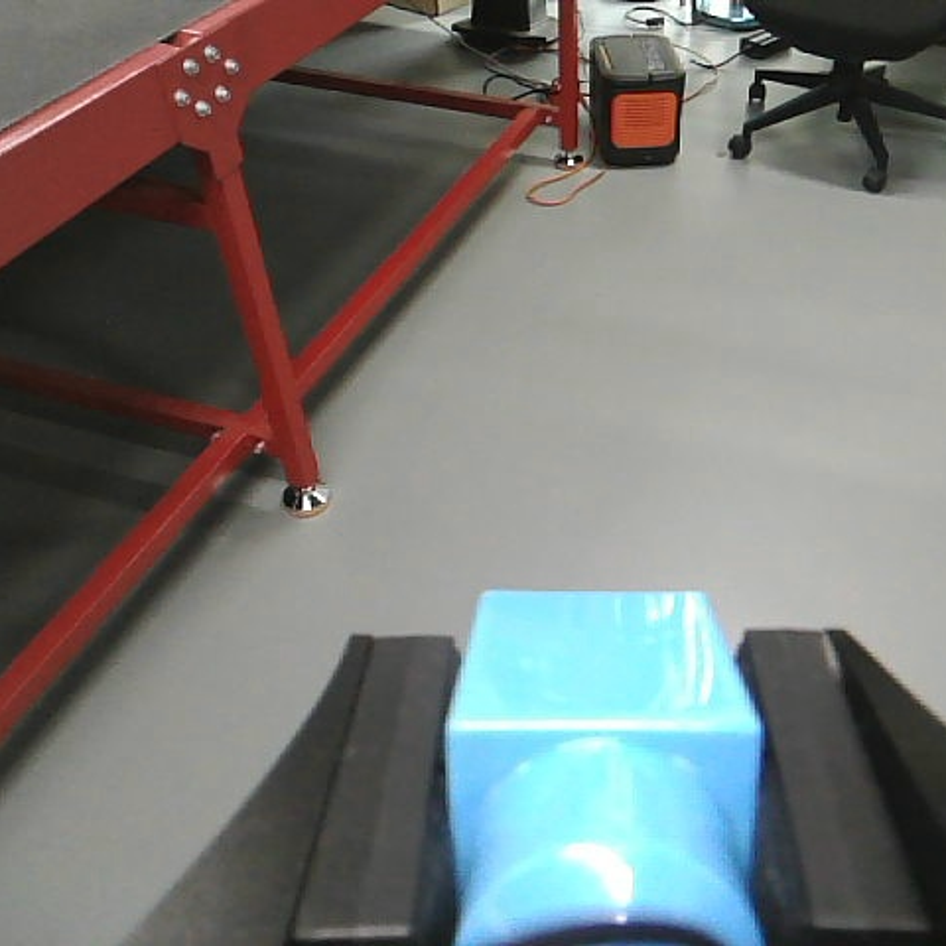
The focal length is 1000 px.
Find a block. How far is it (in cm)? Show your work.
Position in the image: (600, 749)
Edge pixels: (446, 768), (761, 768)
Size in the image = 761 - 446 = 315 px
True size ~ 3.1 cm
Depth = focal length * true size / size in the image = 1000 * 3.1 / 315 = 9.8 cm
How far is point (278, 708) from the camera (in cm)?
138.9
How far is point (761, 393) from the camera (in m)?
1.931
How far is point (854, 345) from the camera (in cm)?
204.9
